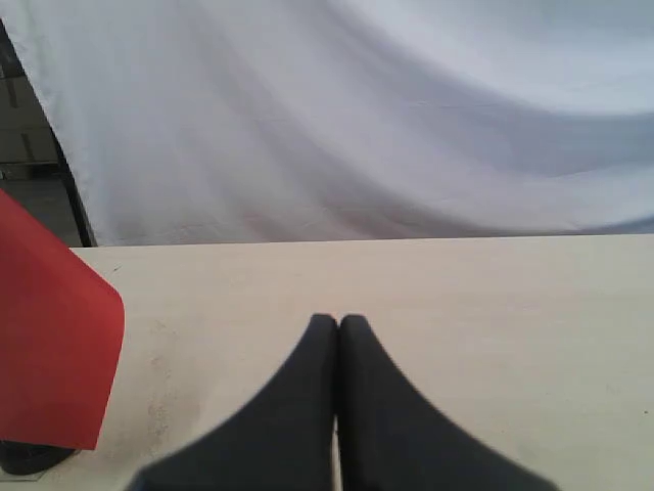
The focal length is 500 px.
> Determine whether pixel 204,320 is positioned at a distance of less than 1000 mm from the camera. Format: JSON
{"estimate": true}
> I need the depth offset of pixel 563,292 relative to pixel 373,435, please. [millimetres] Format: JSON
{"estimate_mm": 463}
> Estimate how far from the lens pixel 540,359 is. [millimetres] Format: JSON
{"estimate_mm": 437}
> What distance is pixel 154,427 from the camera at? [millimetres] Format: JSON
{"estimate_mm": 402}
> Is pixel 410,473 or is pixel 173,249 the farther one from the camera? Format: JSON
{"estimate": "pixel 173,249"}
